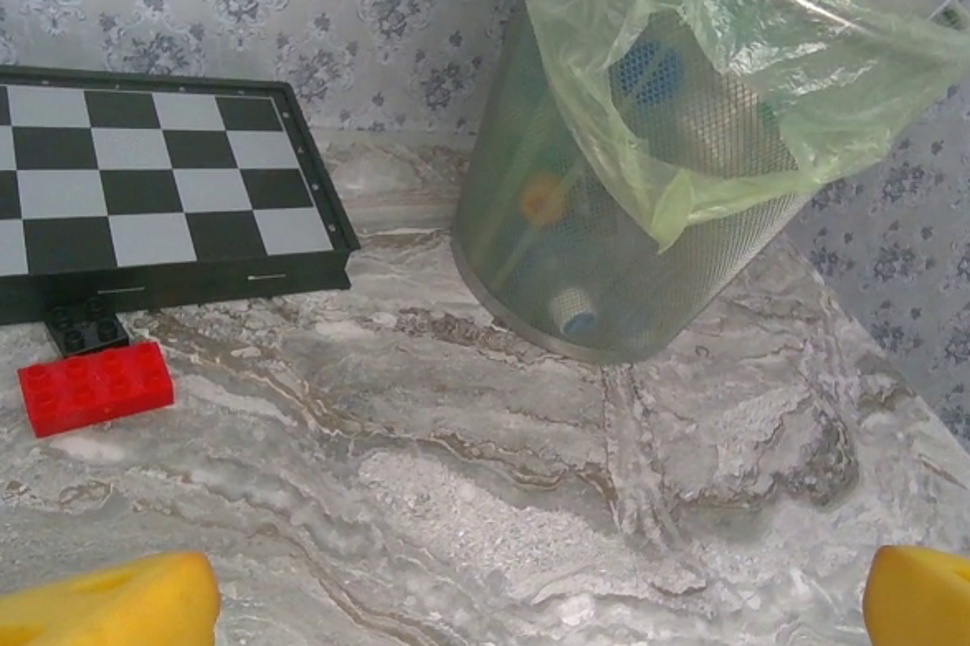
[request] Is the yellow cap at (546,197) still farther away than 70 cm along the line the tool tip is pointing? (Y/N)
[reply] N
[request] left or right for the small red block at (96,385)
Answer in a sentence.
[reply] In this image, the small red block at (96,385) sits on the gripper's left.
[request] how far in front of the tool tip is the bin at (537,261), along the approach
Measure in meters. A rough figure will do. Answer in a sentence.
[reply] In the gripper's forward direction, the gap from the tips to the bin at (537,261) measures 0.34 m.
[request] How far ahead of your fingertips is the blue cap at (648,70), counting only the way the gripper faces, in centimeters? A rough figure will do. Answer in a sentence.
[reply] The along-axis distance from the fingertips to the blue cap at (648,70) works out to 25 cm.
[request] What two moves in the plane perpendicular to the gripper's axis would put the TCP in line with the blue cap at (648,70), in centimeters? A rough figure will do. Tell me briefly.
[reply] You'd move 5 cm to the right and 6 cm up.
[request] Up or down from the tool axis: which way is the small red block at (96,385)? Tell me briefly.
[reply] Move the gripper down.
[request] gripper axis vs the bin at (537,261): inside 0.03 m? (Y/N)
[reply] N
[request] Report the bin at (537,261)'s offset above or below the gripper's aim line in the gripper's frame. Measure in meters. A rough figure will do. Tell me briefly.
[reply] It's 0.07 m down.
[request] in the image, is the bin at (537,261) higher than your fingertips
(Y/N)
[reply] Y.
